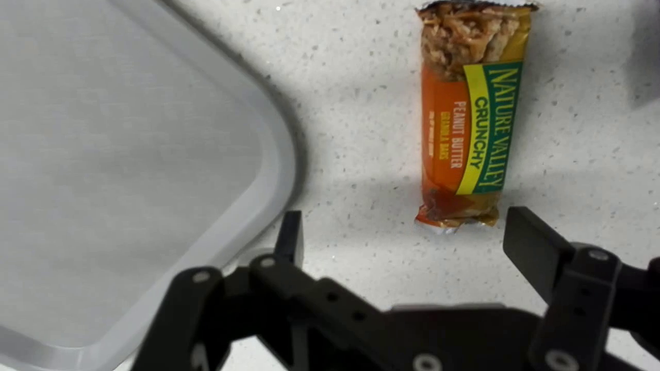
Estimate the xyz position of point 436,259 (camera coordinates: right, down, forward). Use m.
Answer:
(0.069, 0.052, 0.251)

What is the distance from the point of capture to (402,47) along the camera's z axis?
181 mm

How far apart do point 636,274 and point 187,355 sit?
12.3 centimetres

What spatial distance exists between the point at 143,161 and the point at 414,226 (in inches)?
6.48

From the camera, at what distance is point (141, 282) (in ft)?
0.851

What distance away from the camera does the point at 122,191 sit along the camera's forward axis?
0.727 feet

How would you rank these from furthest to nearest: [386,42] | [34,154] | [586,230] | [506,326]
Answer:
[586,230] → [34,154] → [386,42] → [506,326]

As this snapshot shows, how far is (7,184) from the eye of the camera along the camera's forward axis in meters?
0.219

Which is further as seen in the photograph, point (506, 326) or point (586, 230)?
point (586, 230)

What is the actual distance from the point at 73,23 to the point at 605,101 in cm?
26.3

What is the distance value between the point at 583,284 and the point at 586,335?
22mm

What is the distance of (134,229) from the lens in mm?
236

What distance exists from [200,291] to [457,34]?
5.44 inches

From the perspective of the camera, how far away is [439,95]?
17.0 centimetres

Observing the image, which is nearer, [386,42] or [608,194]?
[386,42]

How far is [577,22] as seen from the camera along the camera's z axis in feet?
0.572

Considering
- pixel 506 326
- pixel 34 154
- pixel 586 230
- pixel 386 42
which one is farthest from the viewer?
pixel 586 230

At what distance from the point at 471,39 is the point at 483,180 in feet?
0.227

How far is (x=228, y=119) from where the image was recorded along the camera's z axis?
7.81 inches

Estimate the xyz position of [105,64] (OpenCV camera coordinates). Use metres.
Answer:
(-0.111, -0.057, 0.184)

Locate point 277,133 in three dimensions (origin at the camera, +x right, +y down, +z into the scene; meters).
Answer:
(-0.028, -0.023, 0.186)

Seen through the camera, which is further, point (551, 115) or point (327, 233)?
point (327, 233)

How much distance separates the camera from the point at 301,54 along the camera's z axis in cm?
18.3
